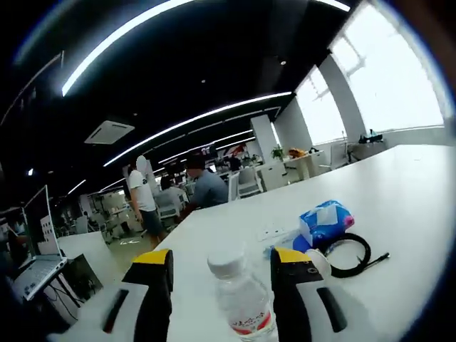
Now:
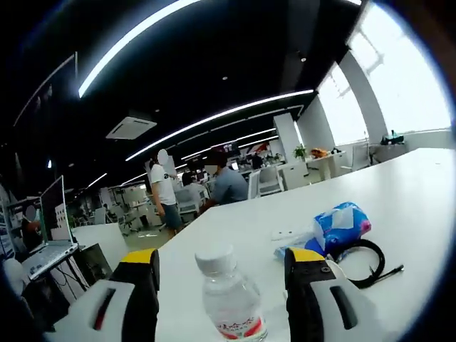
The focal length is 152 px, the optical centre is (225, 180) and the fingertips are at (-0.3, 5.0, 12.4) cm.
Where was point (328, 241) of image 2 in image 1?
[315, 237]
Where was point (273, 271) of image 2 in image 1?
[265, 269]
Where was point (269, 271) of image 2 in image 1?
[258, 270]
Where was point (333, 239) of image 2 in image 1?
[319, 234]
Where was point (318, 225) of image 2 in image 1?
[304, 223]
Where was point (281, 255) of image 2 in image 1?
[269, 254]
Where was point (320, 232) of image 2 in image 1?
[306, 229]
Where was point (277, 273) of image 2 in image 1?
[269, 270]
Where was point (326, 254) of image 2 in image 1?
[315, 249]
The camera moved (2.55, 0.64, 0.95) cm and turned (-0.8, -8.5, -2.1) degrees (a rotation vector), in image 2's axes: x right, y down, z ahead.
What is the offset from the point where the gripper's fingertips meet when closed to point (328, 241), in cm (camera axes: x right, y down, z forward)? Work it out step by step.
In image 1: (315, 237)
Lens distortion: too large to triangulate
Depth by eye ≈ 24.0 cm
Right of the camera ≈ 21.1 cm
Down from the camera ≈ 12.5 cm
From the fingertips = (right, down, depth) - fingertips = (21.1, 12.5, 24.0) - (-0.3, 5.0, 12.4) = (21.4, 7.5, 11.6) cm
Between the fingers? no
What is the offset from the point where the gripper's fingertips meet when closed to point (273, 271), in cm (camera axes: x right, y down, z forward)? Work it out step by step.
In image 1: (265, 269)
Lens distortion: too large to triangulate
Depth by eye ≈ 27.9 cm
Right of the camera ≈ 10.7 cm
Down from the camera ≈ 19.9 cm
From the fingertips = (right, down, depth) - fingertips = (10.7, 19.9, 27.9) - (-0.3, 5.0, 12.4) = (11.0, 14.9, 15.5) cm
Between the fingers? no
